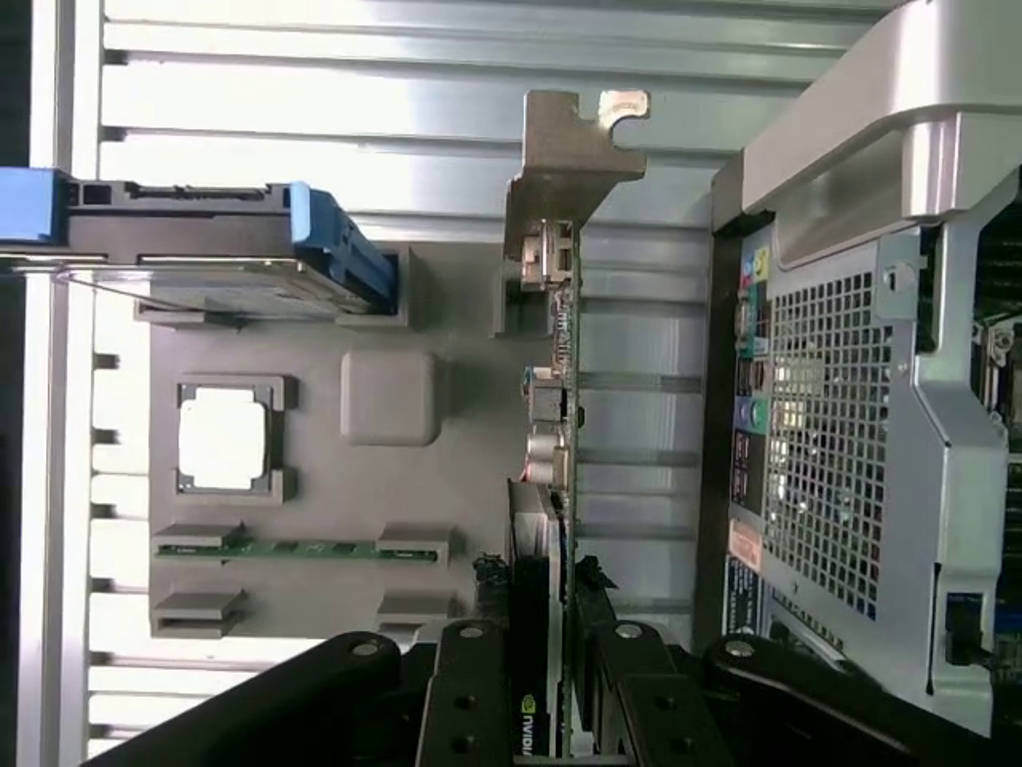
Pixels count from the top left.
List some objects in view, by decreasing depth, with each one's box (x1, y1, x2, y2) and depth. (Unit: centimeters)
green RAM stick: [156, 538, 439, 562]; 30.9 cm
silver computer case: [699, 0, 1022, 732]; 20.8 cm

